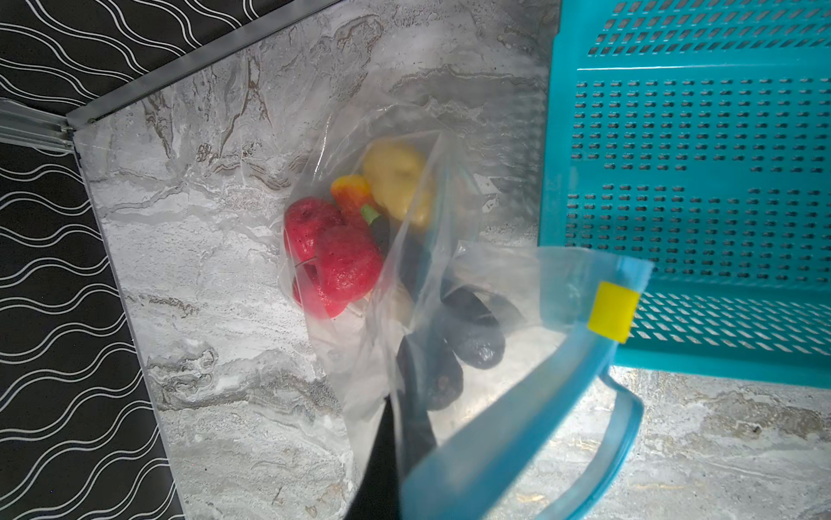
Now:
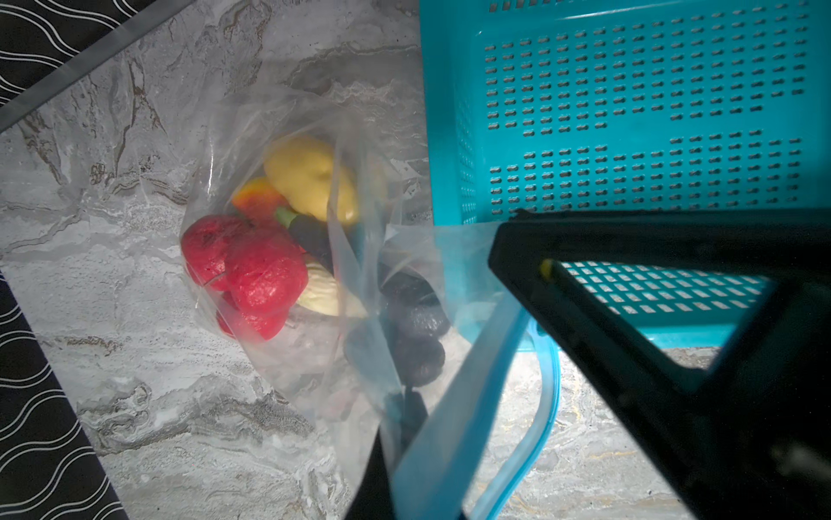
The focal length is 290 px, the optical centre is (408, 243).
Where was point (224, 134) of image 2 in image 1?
[324, 132]
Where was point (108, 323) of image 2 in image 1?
[189, 288]
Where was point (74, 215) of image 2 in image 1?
[176, 187]
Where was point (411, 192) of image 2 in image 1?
[489, 206]
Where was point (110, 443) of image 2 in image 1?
[171, 399]
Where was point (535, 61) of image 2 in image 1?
[624, 101]
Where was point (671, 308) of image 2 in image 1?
[754, 345]
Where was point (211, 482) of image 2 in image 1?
[259, 452]
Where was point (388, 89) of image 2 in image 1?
[480, 111]
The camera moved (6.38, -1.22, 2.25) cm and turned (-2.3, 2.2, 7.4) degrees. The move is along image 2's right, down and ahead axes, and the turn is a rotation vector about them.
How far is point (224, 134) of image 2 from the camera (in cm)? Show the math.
Match in image 1: (324, 132)
Lens distortion: small
Without the rotation = (324, 132) rotated by (2.3, -2.2, -7.4) degrees = (296, 130)
Disparity in x = 296 - 224 = 72 px
Pixels from centre = 296 - 408 = -112 px
Depth = (focal length * move right - pixels from centre * move ahead) / disparity = (290 * 6.38 - (-112) * 2.25) / 72 = (1850.2 - (-252)) / 72 = 2102.2 / 72 = 29.2 cm
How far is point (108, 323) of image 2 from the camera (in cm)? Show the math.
Match in image 1: (189, 288)
Lens distortion: small
Without the rotation = (189, 288) rotated by (2.3, -2.2, -7.4) degrees = (180, 306)
Disparity in x = 180 - 108 = 72 px
Pixels from centre = 180 - 408 = -228 px
Depth = (focal length * move right - pixels from centre * move ahead) / disparity = (290 * 6.38 - (-228) * 2.25) / 72 = (1850.2 - (-513)) / 72 = 2363.2 / 72 = 32.8 cm
